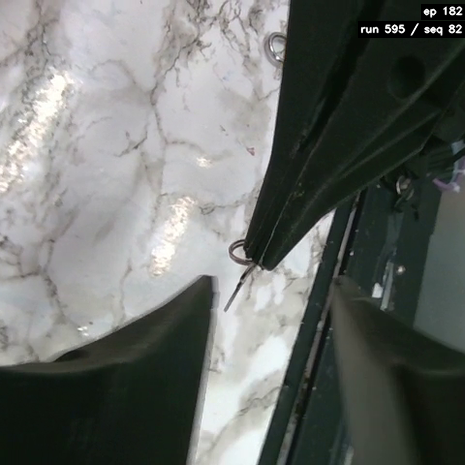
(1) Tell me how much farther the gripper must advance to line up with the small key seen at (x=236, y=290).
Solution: 82 mm.
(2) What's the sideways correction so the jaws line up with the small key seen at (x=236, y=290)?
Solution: Left: 36 mm.
